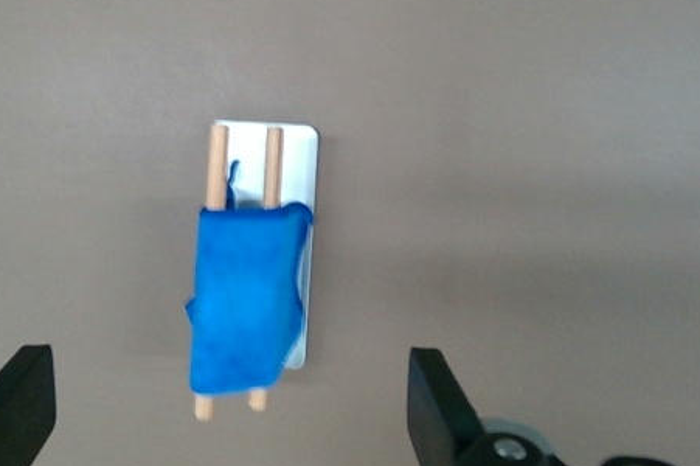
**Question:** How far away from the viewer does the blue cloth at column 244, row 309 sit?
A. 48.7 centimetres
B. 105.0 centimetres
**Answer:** A

